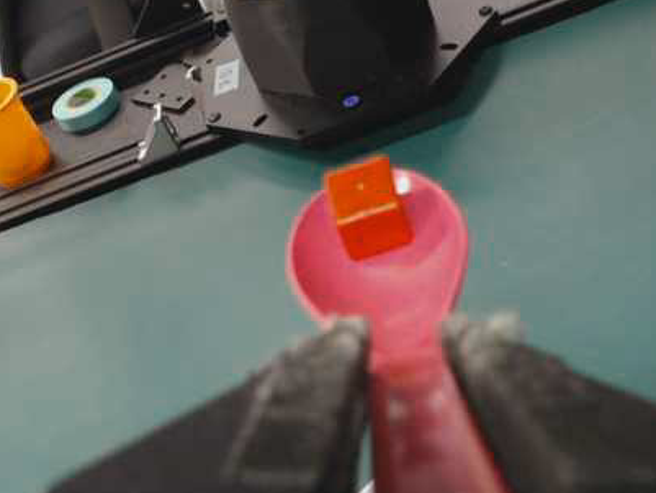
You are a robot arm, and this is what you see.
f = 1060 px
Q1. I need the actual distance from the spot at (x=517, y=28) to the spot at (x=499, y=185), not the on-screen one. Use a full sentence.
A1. distance from the spot at (x=517, y=28) to the spot at (x=499, y=185) is roughly 14.2 cm

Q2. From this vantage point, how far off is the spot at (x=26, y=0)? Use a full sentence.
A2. From the viewpoint of this photo, the spot at (x=26, y=0) is 163.4 cm away.

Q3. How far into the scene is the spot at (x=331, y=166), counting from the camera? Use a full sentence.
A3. Along the camera's viewing axis, the spot at (x=331, y=166) is 62.6 cm out.

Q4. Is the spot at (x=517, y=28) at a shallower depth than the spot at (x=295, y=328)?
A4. No.

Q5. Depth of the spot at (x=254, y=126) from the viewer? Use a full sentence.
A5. The distance between the camera and the spot at (x=254, y=126) comes out to 65.0 cm.

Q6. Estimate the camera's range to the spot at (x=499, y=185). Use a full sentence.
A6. From where the picture was taken, the spot at (x=499, y=185) is about 56.0 cm away.

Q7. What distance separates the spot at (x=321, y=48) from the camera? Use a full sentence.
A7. The z-distance from the camera to the spot at (x=321, y=48) is 62.5 cm.

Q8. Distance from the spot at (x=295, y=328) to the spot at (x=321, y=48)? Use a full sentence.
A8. The spot at (x=295, y=328) lies at a distance from the spot at (x=321, y=48) of about 18.1 cm.

